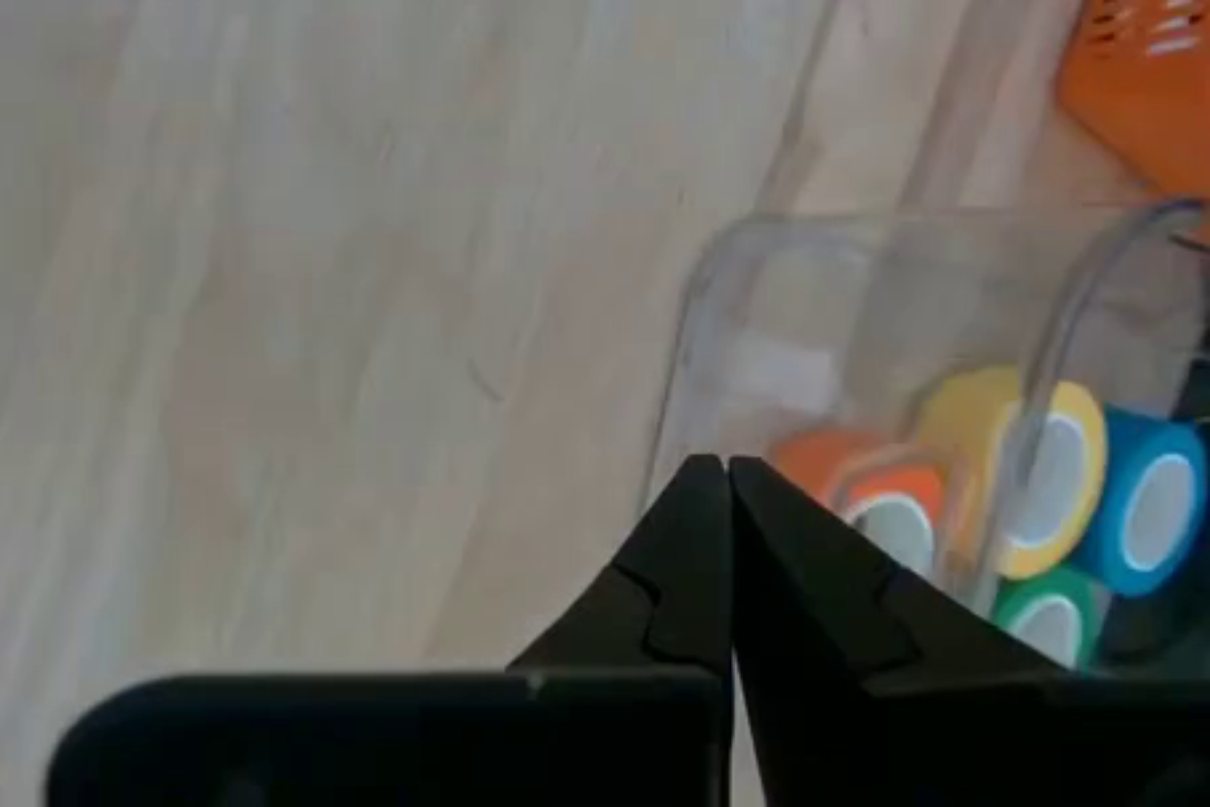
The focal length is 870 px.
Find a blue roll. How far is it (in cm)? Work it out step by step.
Position in the image: (1147, 525)
Edge pixels: (1124, 595), (1163, 420)
Apparent size = √((1163 - 1124)² + (595 - 420)²) = 179 px
Actual size ≈ 6.2 cm
Depth = focal length × actual size / apparent size = 870 × 6.2 / 179 = 30.1 cm
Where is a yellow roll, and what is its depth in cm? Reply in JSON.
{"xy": [968, 410], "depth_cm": 26.1}
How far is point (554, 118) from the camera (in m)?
0.19
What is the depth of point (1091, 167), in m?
0.29
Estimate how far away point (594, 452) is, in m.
0.22
